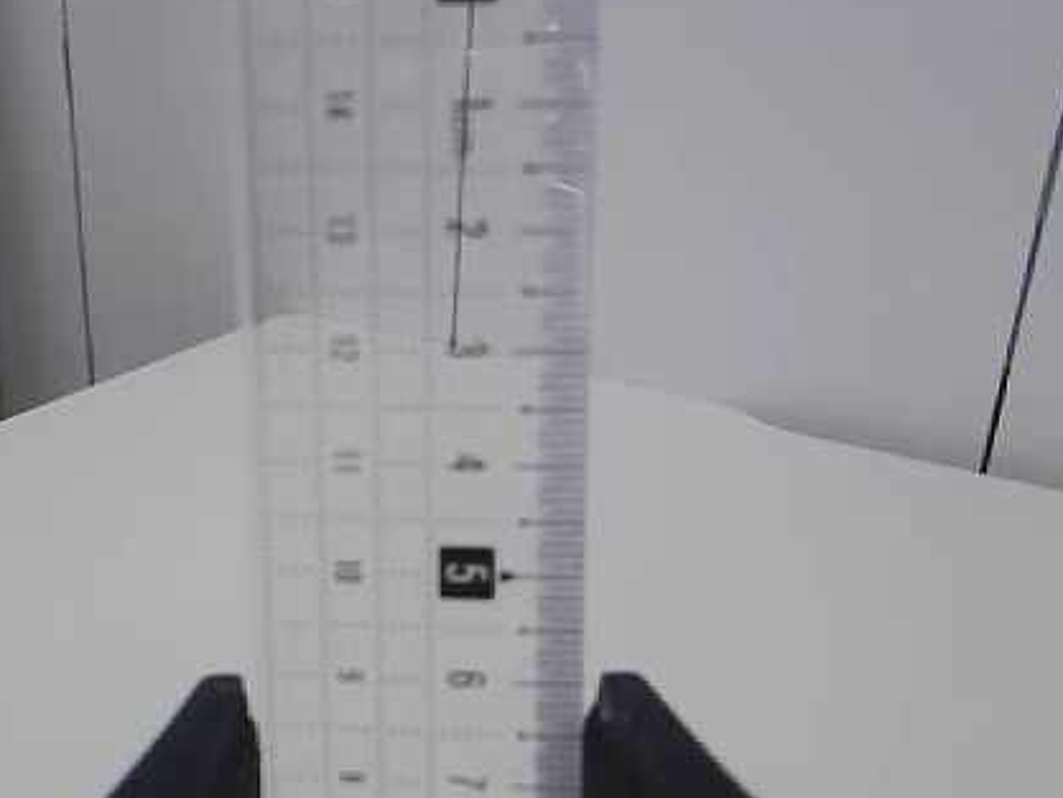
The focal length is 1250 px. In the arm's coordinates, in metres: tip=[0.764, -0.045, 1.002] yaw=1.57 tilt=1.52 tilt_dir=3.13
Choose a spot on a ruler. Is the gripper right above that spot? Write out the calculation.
Ruler: pixel (416, 39)
Spot straight below the gripper: (413, 711)
Gap right in the picture ≈ -0.003 m
Gap up in the picture ≈ 0.013 m
Picture right, in the arm's axes = (cos(yaw), sin(yaw)) = (cos(1.57), sin(1.57)) = (0.001, 1.000)
Picture up, in the arm's axes = (-sin(yaw), cos(yaw)) = (-1.000, 0.001)
Move = gap right × picture right + gap up × picture up = -0.003 × (0.001, 1.000) + 0.013 × (-1.000, 0.001) = (-0.013, -0.003) m
New position = tip + move = (0.764, -0.045) + (-0.013, -0.003) = (0.751, -0.048) m
Distance to move = √((-0.013)² + (-0.003)²) = 0.013 m
Lined up (within 0.02 m)? 0.013 < 0.02, so yes
